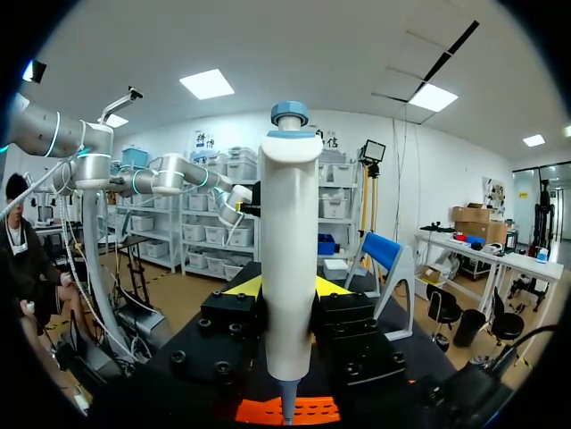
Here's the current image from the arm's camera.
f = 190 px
The camera is separated from the surface at (423, 108) by 2.02 m.
The vector from the surface at (143, 222) to the surface at (228, 88) has a length of 2.54 m.
The distance from the surface at (361, 248) to the surface at (203, 78) is 2.44 m.
The Euclidean distance from the surface at (423, 108) to the surface at (426, 148) measures 0.78 m.
